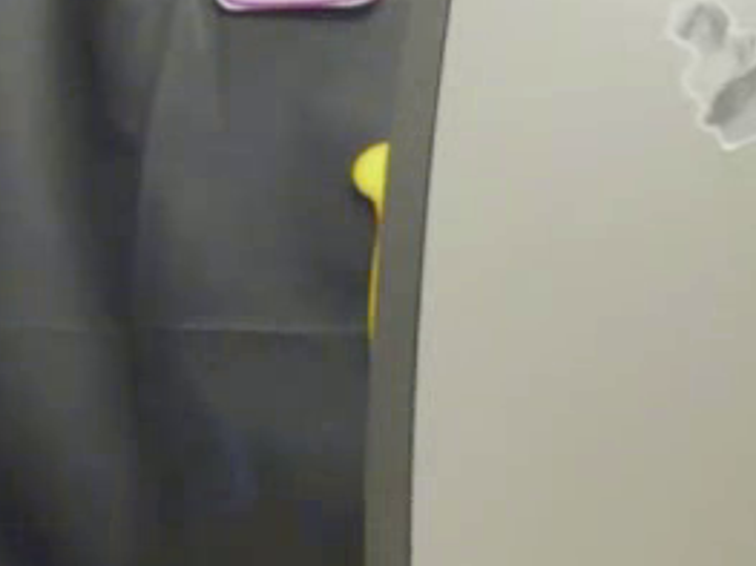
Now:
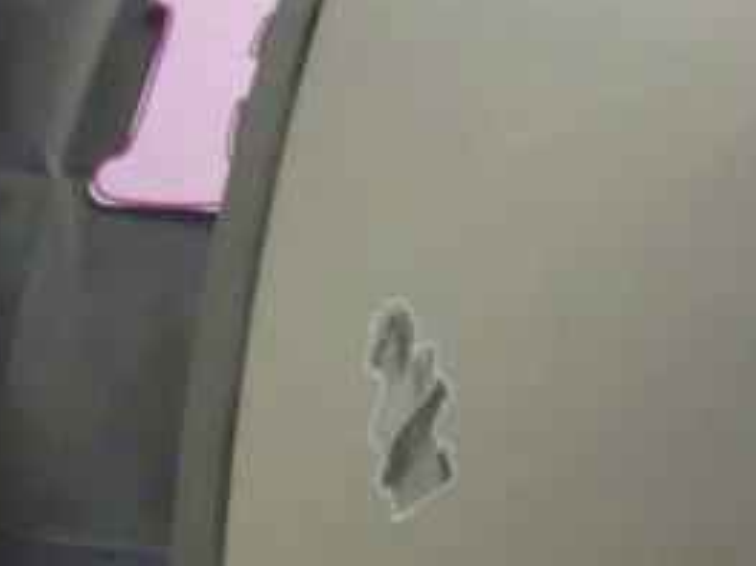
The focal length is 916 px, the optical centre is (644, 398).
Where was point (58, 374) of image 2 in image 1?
[197, 173]
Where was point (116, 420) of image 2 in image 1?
[259, 212]
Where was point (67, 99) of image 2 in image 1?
out of view
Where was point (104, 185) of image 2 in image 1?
out of view
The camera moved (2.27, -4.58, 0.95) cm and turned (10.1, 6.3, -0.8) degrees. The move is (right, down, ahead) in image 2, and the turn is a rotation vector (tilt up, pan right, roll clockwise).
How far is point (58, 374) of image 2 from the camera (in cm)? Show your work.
Match in image 1: (197, 173)
Lens distortion: too large to triangulate
Estimated depth: about 37.6 cm
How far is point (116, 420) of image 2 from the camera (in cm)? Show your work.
Match in image 1: (259, 212)
Lens distortion: too large to triangulate
Estimated depth: about 38.0 cm
